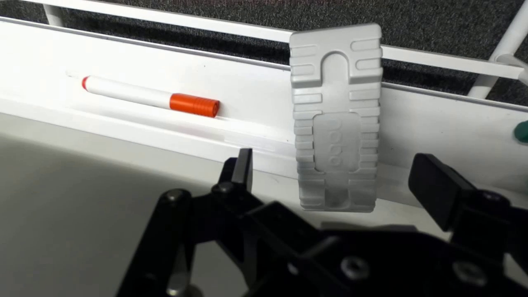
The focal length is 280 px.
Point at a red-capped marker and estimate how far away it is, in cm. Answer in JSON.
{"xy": [150, 96], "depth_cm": 26.6}
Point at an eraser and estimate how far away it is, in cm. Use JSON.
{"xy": [335, 124], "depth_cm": 17.7}
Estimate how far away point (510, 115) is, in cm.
21.4
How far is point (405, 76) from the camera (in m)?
0.845
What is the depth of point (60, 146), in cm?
69.4
